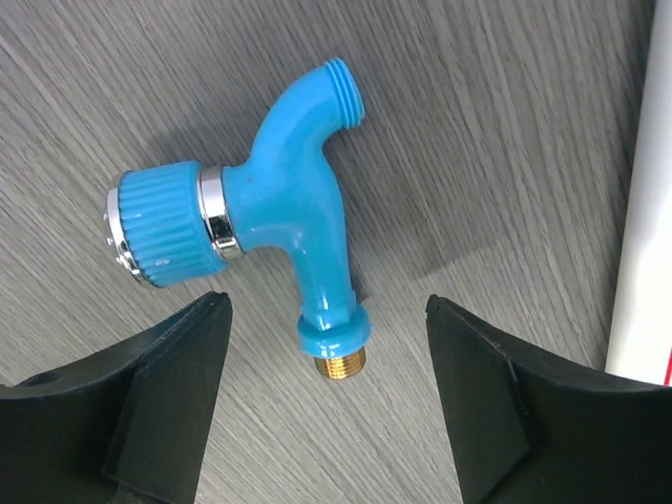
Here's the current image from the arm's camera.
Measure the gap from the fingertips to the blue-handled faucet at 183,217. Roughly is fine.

6 cm

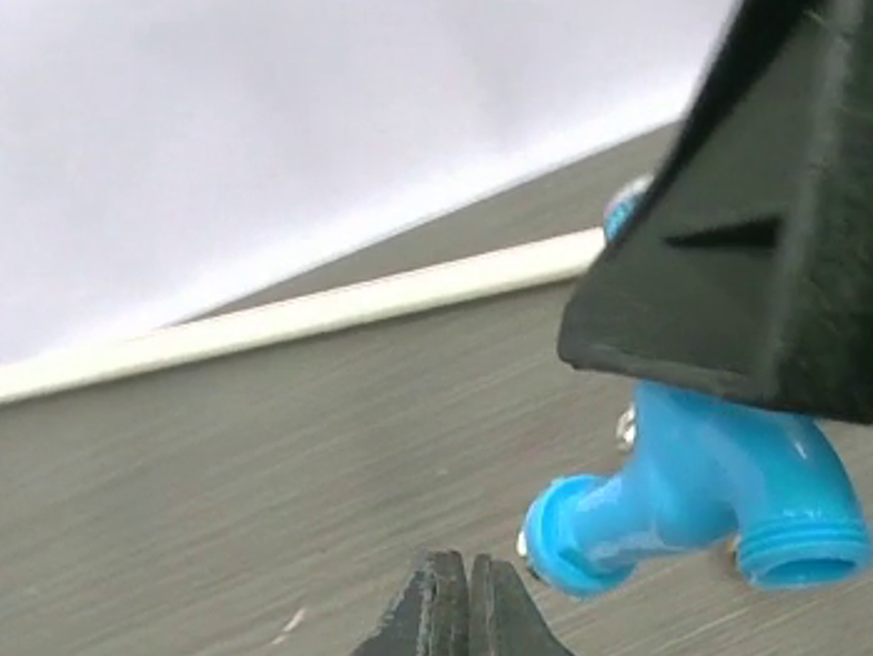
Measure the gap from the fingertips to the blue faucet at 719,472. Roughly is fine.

4 cm

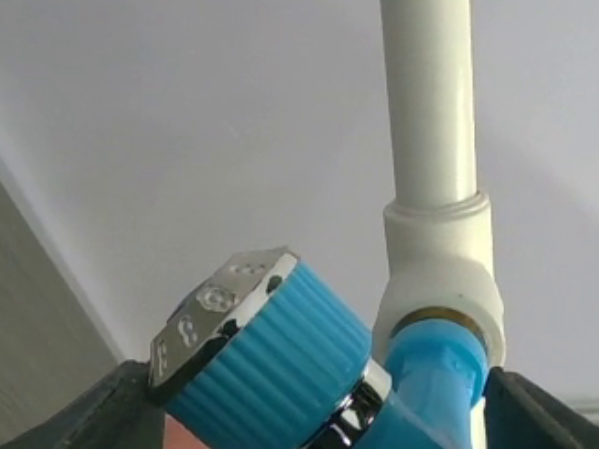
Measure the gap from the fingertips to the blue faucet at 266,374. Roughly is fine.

3 cm

